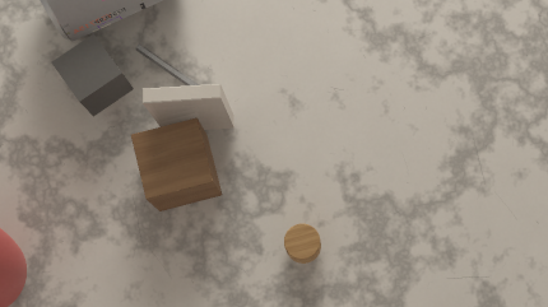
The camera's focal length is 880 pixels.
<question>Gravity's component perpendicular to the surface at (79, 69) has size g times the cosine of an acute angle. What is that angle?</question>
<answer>About 0 degrees.</answer>
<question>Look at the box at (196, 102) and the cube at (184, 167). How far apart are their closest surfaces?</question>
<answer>About 0.5 cm.</answer>
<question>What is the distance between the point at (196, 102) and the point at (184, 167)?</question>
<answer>About 5.3 cm.</answer>
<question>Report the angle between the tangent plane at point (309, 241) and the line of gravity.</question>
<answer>About 90 degrees.</answer>
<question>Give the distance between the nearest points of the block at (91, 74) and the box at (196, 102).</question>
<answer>About 3.8 cm.</answer>
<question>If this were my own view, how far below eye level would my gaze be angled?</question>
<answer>About 75 degrees.</answer>
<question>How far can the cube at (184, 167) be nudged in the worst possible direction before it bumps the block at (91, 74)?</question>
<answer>About 5.2 cm.</answer>
